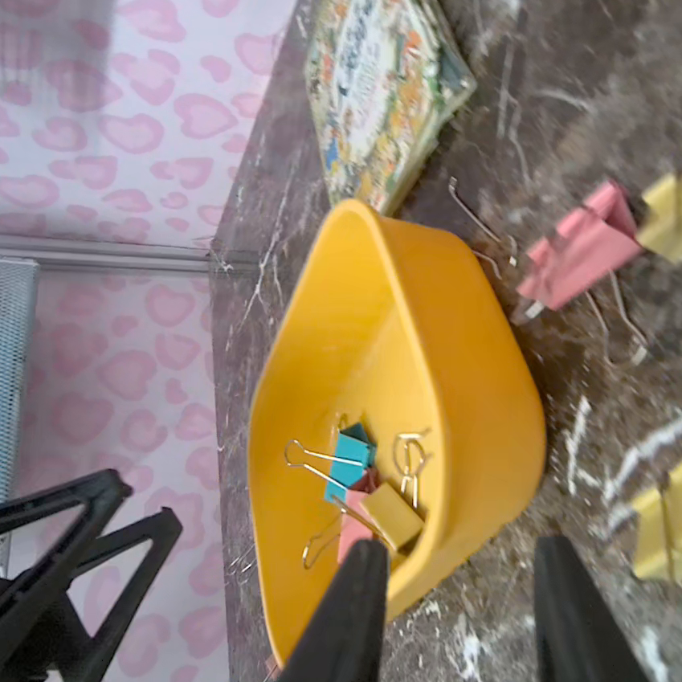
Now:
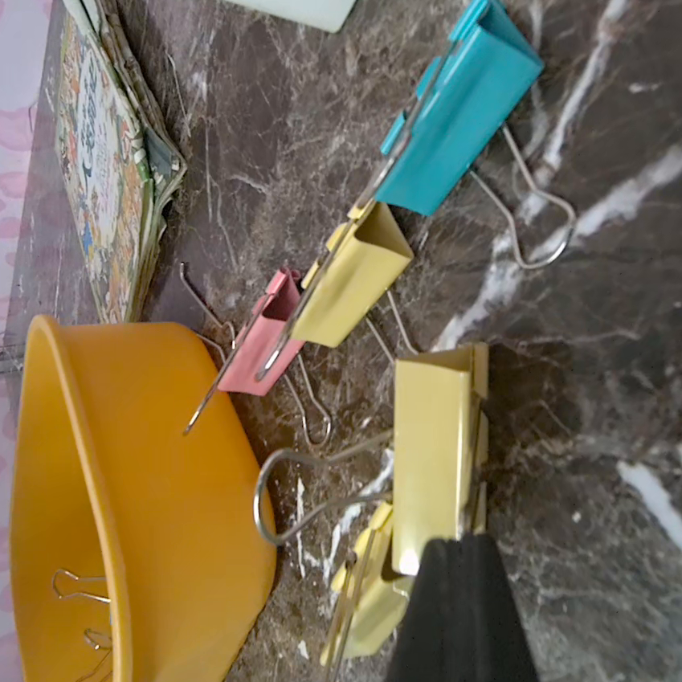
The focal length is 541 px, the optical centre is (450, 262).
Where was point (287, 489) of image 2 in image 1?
[564, 405]
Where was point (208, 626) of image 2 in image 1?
[489, 513]
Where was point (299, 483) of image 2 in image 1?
[582, 401]
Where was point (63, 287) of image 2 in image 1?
[291, 198]
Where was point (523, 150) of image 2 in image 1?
out of view
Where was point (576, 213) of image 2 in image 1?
out of view
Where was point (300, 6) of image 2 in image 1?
out of view
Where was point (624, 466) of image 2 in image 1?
out of view
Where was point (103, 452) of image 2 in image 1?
[425, 326]
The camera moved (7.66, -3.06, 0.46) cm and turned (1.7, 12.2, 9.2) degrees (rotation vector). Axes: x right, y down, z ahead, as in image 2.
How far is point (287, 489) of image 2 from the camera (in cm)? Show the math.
Same point in image 1: (564, 405)
Lens distortion: small, but non-square pixels can throw off triangulation
Estimated depth ≈ 22.5 cm
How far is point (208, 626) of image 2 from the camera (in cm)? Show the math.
Same point in image 1: (489, 513)
Lens distortion: small, but non-square pixels can throw off triangulation
Estimated depth ≈ 20.2 cm
